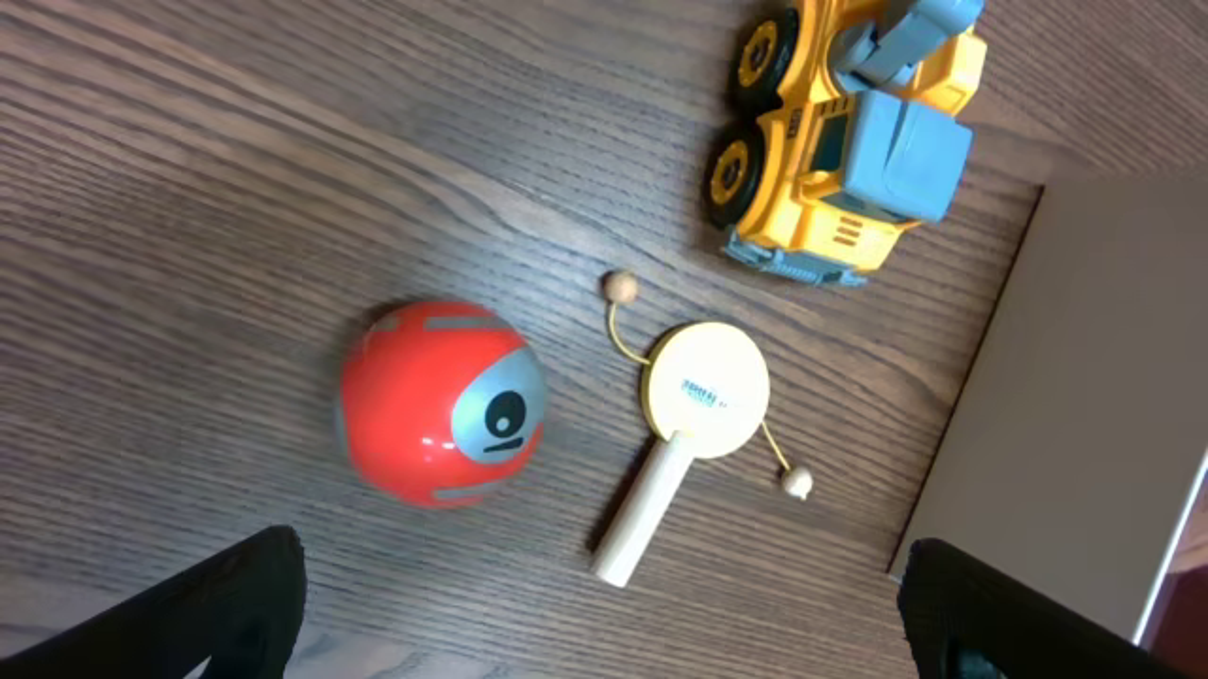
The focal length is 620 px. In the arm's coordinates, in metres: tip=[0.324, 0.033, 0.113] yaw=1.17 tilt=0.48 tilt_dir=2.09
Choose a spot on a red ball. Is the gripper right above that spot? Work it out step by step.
Red ball: pixel (442, 387)
Where the gripper would land: (522, 444)
Error right in the image ~ -0.021 m
Error up in the image ~ 0.017 m
Image right, in the arm's axes = (cos(yaw), sin(yaw)) = (cos(1.17), sin(1.17)) = (0.390, 0.921)
Image up, in the arm's axes = (-sin(yaw), cos(yaw)) = (-0.921, 0.390)
Move = error right * image right + error up * image up = -0.021 * (0.390, 0.921) + 0.017 * (-0.921, 0.390) = (-0.024, -0.013) m
New position = tip + move = (0.324, 0.033) + (-0.024, -0.013) = (0.300, 0.020) m
Length of the move = sqrt((-0.024)**2 + (-0.013)**2) = 0.027 m
Lined up (within 0.02 m)? 0.027 >= 0.02, so no
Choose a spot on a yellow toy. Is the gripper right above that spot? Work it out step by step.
Yellow toy: pixel (837, 170)
Where the gripper would land: (522, 444)
Error right in the image ~ 0.089 m
Error up in the image ~ 0.076 m
Image right, in the arm's axes = (cos(yaw), sin(yaw)) = (cos(1.17), sin(1.17)) = (0.390, 0.921)
Image up, in the arm's axes = (-sin(yaw), cos(yaw)) = (-0.921, 0.390)
Move = error right * image right + error up * image up = 0.089 * (0.390, 0.921) + 0.076 * (-0.921, 0.390) = (-0.035, 0.112) m
New position = tip + move = (0.324, 0.033) + (-0.035, 0.112) = (0.289, 0.145) m
Length of the move = sqrt((-0.035)**2 + 0.112**2) = 0.117 m
Lined up (within 0.02 m)? 0.117 >= 0.02, so no
